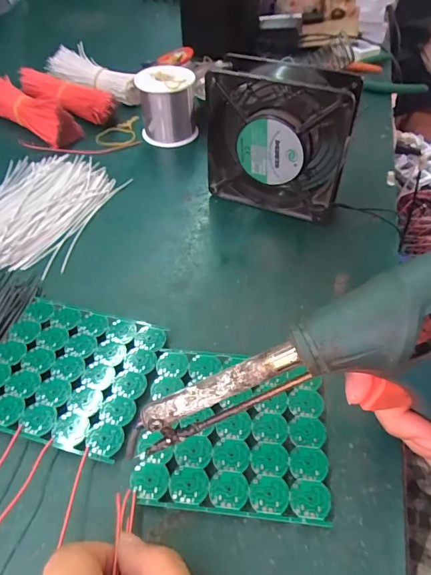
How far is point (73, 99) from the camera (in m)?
0.497
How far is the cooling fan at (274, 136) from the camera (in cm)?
35.7
